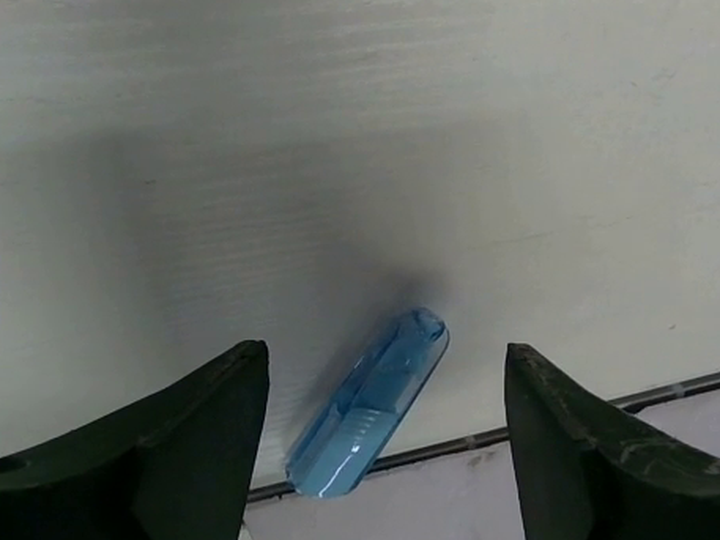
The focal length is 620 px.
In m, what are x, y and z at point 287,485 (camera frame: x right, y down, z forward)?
(-0.027, 0.081, 0.233)

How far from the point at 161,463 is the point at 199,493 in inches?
0.70

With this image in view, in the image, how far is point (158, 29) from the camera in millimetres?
132

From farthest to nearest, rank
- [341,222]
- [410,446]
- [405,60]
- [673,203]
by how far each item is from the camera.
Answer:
[410,446]
[673,203]
[341,222]
[405,60]

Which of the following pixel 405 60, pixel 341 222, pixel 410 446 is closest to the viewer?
pixel 405 60

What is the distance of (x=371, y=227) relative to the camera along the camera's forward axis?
17.2 cm

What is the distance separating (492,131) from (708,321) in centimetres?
13.6

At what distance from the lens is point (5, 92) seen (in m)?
0.133

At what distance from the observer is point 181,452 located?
0.096m

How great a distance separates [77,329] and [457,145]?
0.113m

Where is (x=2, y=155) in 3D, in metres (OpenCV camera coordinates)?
(-0.078, -0.025, 0.140)

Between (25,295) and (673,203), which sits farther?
(673,203)

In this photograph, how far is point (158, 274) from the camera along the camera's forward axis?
0.546 feet

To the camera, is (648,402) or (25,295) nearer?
(25,295)

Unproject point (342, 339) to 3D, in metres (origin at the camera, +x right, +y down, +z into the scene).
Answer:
(-0.005, 0.022, 0.195)

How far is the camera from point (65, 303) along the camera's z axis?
0.545ft

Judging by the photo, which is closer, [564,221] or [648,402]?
[564,221]

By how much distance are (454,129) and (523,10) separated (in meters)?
0.033

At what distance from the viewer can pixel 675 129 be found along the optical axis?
0.174m

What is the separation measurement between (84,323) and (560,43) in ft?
0.471

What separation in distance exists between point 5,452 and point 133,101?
0.397ft

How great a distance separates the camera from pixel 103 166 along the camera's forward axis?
0.147 metres

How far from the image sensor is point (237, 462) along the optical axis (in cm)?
12.5
